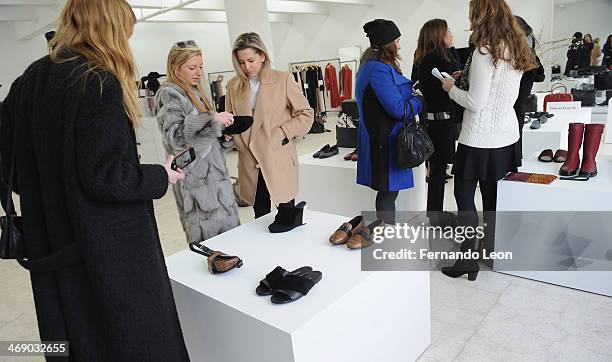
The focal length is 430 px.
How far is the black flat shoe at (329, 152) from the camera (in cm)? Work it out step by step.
Edges: (318, 157), (338, 147)
Actual size parallel to the image plane ≈ 19.5 cm
Size in the image = √((338 − 318)² + (157 − 147)²) = 22 px
Distance = focal length × actual size ÷ size in the image = 430 × 19.5 ÷ 22 = 381.1 cm
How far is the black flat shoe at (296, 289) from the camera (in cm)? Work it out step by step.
Edges: (270, 301), (321, 272)
Actual size parallel to the image plane ≈ 18.8 cm
Size in the image = √((321 − 270)² + (301 − 272)²) = 59 px
Distance = focal length × actual size ÷ size in the image = 430 × 18.8 ÷ 59 = 137.0 cm
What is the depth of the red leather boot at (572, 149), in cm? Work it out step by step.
Edges: (578, 122), (568, 176)
Actual size parallel to the image plane ≈ 30.8 cm
Size in the image = √((578 − 568)² + (176 − 122)²) = 55 px
Distance = focal length × actual size ÷ size in the image = 430 × 30.8 ÷ 55 = 240.8 cm
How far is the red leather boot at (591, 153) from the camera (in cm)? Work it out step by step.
Edges: (594, 123), (588, 176)
Actual size parallel to the image plane ≈ 29.5 cm
Size in the image = √((594 − 588)² + (176 − 123)²) = 53 px
Distance = focal length × actual size ÷ size in the image = 430 × 29.5 ÷ 53 = 239.3 cm
